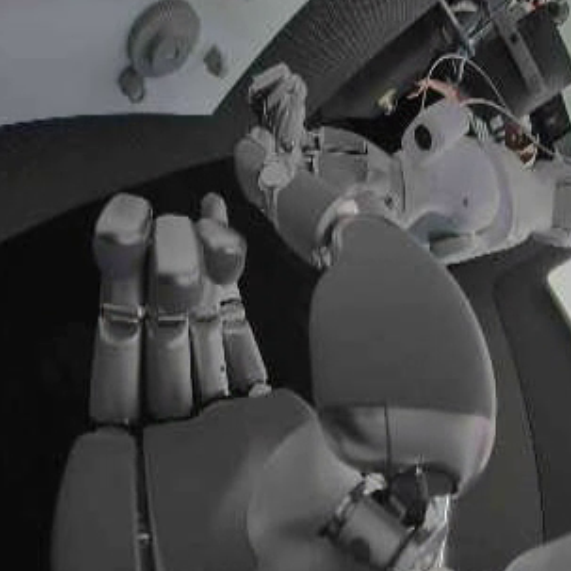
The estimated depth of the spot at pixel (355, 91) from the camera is 1.15 m.
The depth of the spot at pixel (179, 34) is 0.14 m.
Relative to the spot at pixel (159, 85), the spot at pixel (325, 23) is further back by 0.09 m.
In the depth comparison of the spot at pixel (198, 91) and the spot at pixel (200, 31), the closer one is the spot at pixel (200, 31).
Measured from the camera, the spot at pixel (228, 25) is 0.18 m away.
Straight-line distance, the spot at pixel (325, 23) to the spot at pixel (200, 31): 0.21 m.
